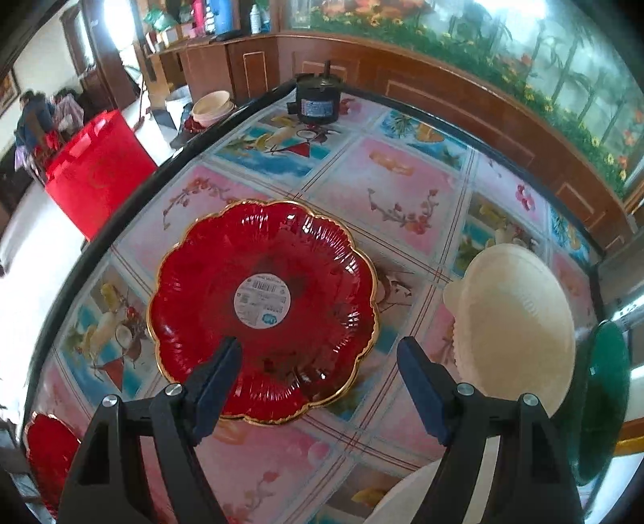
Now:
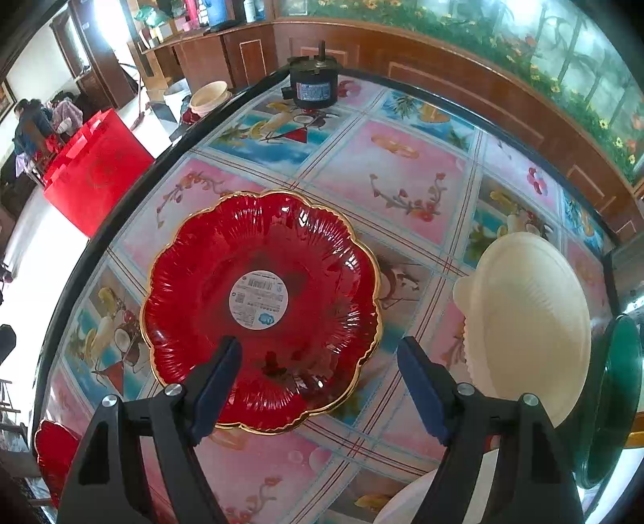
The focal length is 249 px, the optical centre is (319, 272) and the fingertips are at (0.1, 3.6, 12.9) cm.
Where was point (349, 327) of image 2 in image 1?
[349, 327]
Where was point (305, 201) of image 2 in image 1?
[309, 211]
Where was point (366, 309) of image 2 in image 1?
[364, 311]
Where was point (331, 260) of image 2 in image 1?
[332, 265]
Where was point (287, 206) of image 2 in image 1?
[293, 215]
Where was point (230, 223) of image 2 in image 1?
[237, 228]
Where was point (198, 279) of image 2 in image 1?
[204, 279]
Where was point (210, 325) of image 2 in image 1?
[215, 323]
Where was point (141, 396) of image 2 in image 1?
[141, 392]
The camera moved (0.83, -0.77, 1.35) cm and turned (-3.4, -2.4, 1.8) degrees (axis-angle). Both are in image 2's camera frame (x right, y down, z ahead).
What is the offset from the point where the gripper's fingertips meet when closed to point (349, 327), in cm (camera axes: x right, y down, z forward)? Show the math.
Same point in image 1: (349, 327)
Lens distortion: small
Without the rotation = (349, 327) rotated by (3.4, 2.4, -1.8) degrees = (361, 311)
Disparity in y = 311 - 327 = -16 px
Pixels from centre = 311 - 272 = 39 px
Depth = (focal length * move down - pixels from centre * move ahead) / disparity = (249 * (-0.77) - 39 * 1.35) / (-16) = (-191.73 - 52.65) / (-16) = -244.38 / (-16) = 15.3 cm
Right of the camera = (x - centre x) * depth / focal length = (349 - 319) * 15.3 / 249 = 1.8 cm
Down from the camera = (y - centre y) * depth / focal length = (327 - 272) * 15.3 / 249 = 3.4 cm
From the fingertips = (right, down, depth) - fingertips = (1.8, 3.4, 15.3) - (0.1, 3.6, 12.9) = (1.7, -0.2, 2.4) cm
Between the fingers? no
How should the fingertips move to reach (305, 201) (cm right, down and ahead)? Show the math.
Same point in image 1: (309, 211)
Lens distortion: small
Without the rotation = (309, 211) rotated by (3.4, 2.4, -1.8) degrees = (317, 195)
Disparity in x = 317 - 305 = 12 px
Pixels from centre = 317 - 319 = -2 px
Depth = (focal length * move right - pixels from centre * move ahead) / disparity = (249 * 0.83 - (-2) * 1.35) / 12 = (206.67 - (-2.7)) / 12 = 209.37 / 12 = 17.4 cm
Right of the camera = (x - centre x) * depth / focal length = (305 - 319) * 17.4 / 249 = -1.0 cm
Down from the camera = (y - centre y) * depth / focal length = (201 - 272) * 17.4 / 249 = -5.0 cm
From the fingertips = (right, down, depth) - fingertips = (-1.0, -5.0, 17.4) - (0.1, 3.6, 12.9) = (-1.1, -8.6, 4.5) cm
Between the fingers? no
